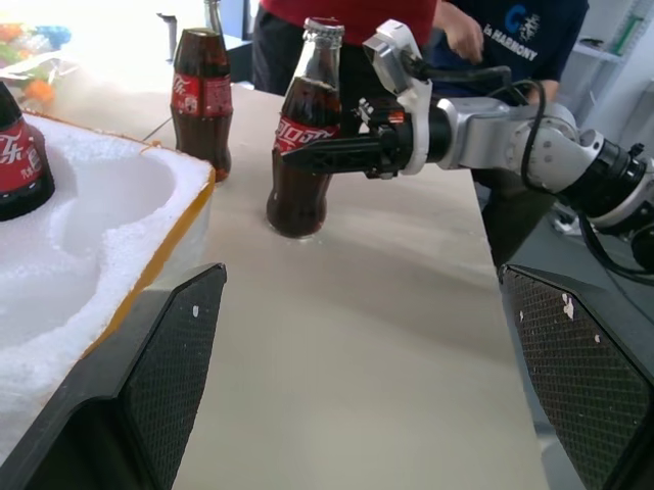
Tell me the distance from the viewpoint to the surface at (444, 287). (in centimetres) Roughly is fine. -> 36
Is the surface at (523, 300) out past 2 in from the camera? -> yes
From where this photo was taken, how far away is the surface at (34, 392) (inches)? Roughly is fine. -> 5
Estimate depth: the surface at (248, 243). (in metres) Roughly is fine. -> 0.36
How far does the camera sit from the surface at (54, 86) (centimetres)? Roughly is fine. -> 50
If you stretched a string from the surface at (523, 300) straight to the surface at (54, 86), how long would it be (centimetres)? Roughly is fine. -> 60
